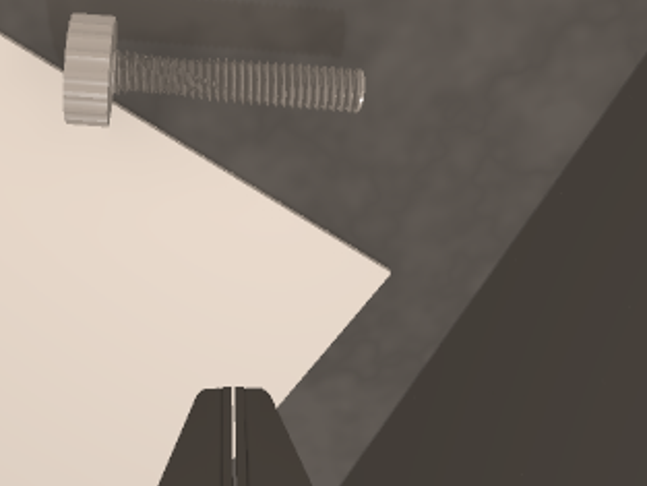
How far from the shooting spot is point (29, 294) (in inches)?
10.07

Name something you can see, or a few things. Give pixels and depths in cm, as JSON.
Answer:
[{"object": "bolt", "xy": [189, 75], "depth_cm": 21.3}]

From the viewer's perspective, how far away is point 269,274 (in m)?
0.265

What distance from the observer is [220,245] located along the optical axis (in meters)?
0.258

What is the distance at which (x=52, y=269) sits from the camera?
253 millimetres

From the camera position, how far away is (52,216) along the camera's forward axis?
0.802 feet

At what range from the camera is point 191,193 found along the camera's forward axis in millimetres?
248
